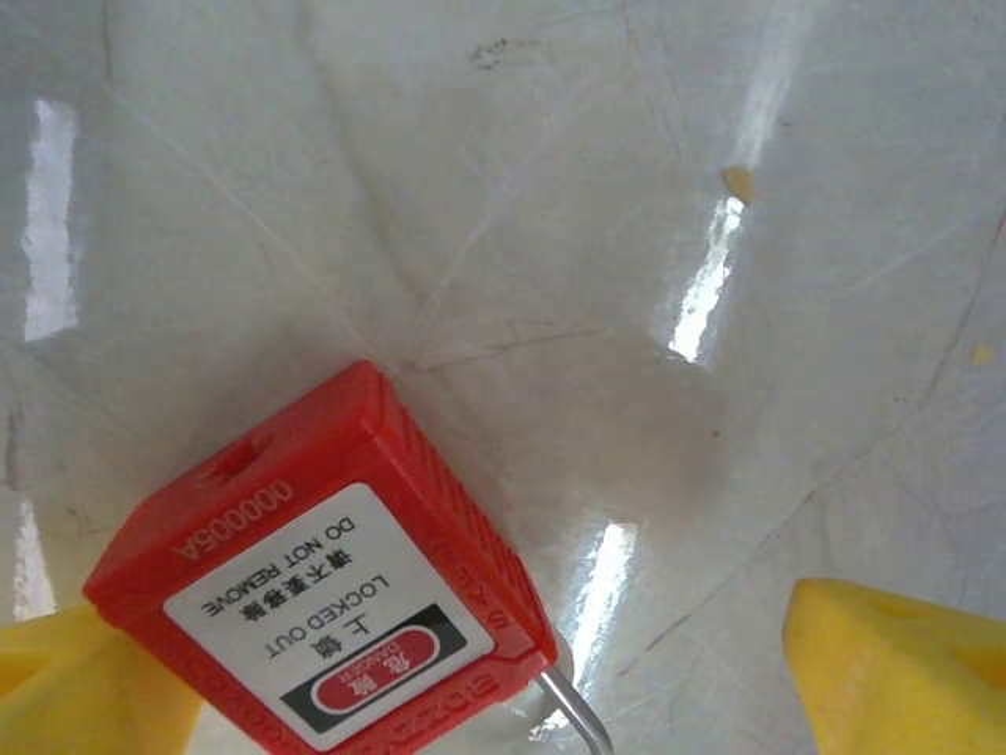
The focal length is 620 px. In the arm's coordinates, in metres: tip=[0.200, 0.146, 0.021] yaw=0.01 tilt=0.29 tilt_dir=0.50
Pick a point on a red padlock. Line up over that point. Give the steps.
Red padlock: pixel (324, 589)
Spot straight below the gripper: (499, 613)
Error right in the picture ≈ -0.024 m
Error up in the picture ≈ 0.017 m
Picture right, in the arm's axes = (cos(yaw), sin(yaw)) = (cos(0.01), sin(0.01)) = (1.000, 0.010)
Picture up, in the arm's axes = (-sin(yaw), cos(yaw)) = (-0.010, 1.000)
Move = error right × picture right + error up × picture up = -0.024 × (1.000, 0.010) + 0.017 × (-0.010, 1.000) = (-0.024, 0.017) m
Target = tip + move = (0.200, 0.146) + (-0.024, 0.017) = (0.176, 0.163) m
Length of the move = √((-0.024)² + 0.017²) = 0.029 m
Lined up to begin with (within 0.02 m)? 0.029 ≥ 0.02, so no
